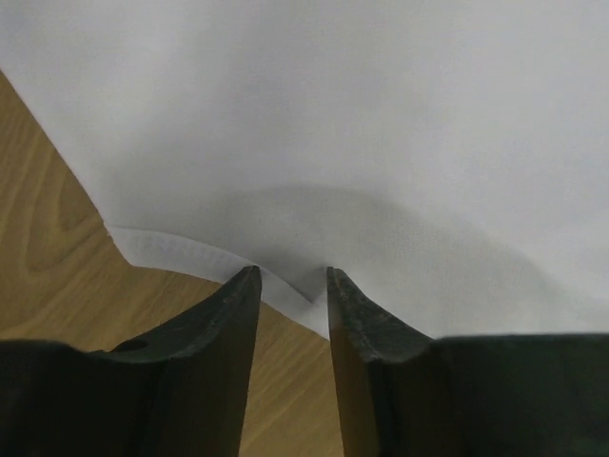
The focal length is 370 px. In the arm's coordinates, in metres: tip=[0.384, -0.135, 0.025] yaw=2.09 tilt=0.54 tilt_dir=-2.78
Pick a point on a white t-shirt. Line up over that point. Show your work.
White t-shirt: at (333, 114)
Spot straight below the gripper: (291, 263)
Offset right in the picture ~ 0.017 m
Offset up in the picture ~ 0.060 m
Picture right, in the arm's axes = (cos(yaw), sin(yaw)) = (cos(2.09), sin(2.09)) = (-0.496, 0.868)
Picture up, in the arm's axes = (-sin(yaw), cos(yaw)) = (-0.868, -0.496)
Move = offset right * picture right + offset up * picture up = 0.017 * (-0.496, 0.868) + 0.060 * (-0.868, -0.496) = (-0.061, -0.015) m
New position = tip + move = (0.384, -0.135) + (-0.061, -0.015) = (0.323, -0.150) m
Length of the move = sqrt((-0.061)**2 + (-0.015)**2) = 0.063 m
Lined up before the move (within 0.02 m)? 0.063 >= 0.02, so no
